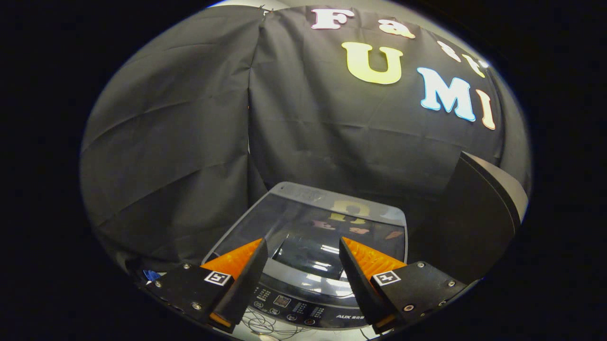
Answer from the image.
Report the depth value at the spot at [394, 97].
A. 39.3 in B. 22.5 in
B. 22.5 in
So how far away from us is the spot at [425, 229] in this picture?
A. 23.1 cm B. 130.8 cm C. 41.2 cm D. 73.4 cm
D. 73.4 cm
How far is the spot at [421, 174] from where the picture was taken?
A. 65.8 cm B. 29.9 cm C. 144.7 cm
A. 65.8 cm
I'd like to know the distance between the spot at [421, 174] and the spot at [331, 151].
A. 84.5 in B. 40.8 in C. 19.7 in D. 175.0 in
C. 19.7 in
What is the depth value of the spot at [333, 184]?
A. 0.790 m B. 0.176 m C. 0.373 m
A. 0.790 m
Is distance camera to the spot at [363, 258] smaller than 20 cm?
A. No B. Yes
B. Yes
